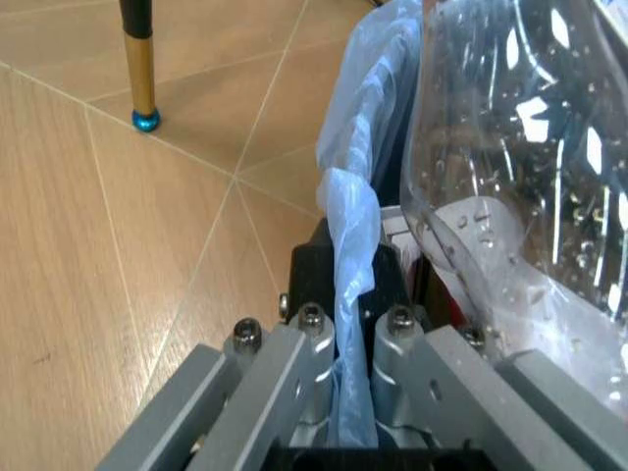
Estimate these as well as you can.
Operator: how far away is the spot at x=72, y=204 from the camera in this shot
Give it in centimeters. Return JSON.
Robot: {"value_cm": 35.2}
Operator: Let me know the depth of the spot at x=56, y=431. Give it in centimeters. Return JSON.
Robot: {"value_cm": 27.9}
Operator: Which one is more in the foreground, the spot at x=159, y=51 or the spot at x=40, y=266? Return JSON.
Robot: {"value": "spot at x=40, y=266"}
Operator: Depth estimate for the spot at x=89, y=368, please. Give it in centimeters. Return JSON.
Robot: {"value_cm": 30.1}
